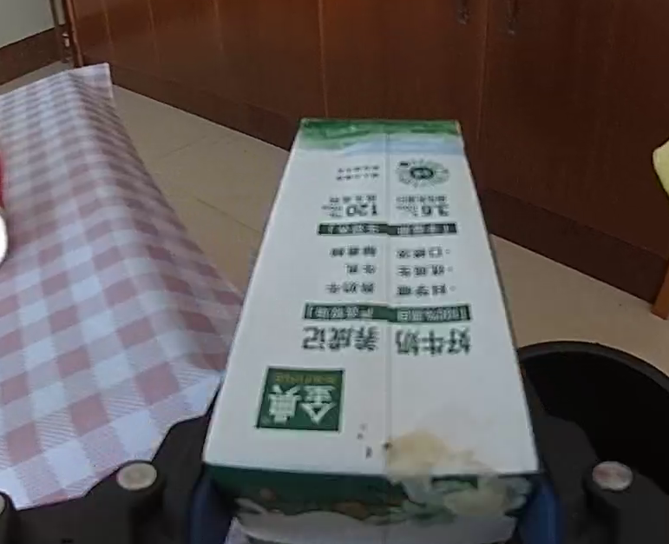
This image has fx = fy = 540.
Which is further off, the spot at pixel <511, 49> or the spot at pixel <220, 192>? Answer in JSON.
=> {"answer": "spot at pixel <220, 192>"}
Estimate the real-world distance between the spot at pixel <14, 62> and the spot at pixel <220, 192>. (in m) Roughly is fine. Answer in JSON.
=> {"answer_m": 1.91}
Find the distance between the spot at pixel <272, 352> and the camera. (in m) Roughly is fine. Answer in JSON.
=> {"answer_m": 0.09}
